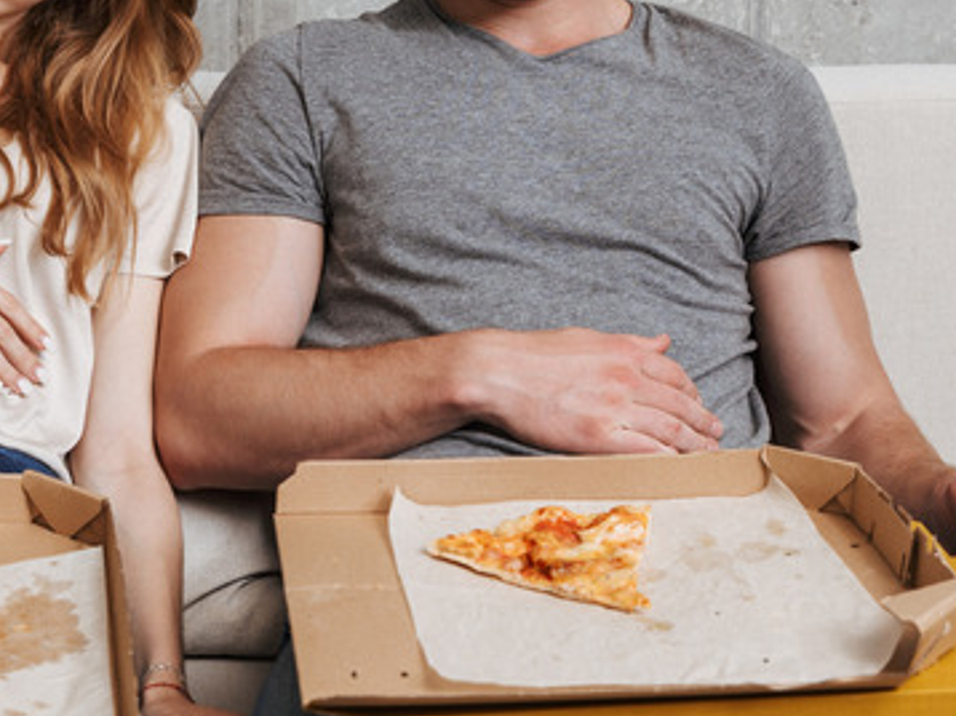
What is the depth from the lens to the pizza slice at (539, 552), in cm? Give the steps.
Edge pixels: (431, 555), (643, 555)
Physical span across the view ~ 14.5 cm
Span in the image = 643 - 431 = 212 px
Focal length ~ 2100 px
Depth = focal length * physical span / span in the image = 2100 * 14.5 / 212 = 143.6 cm
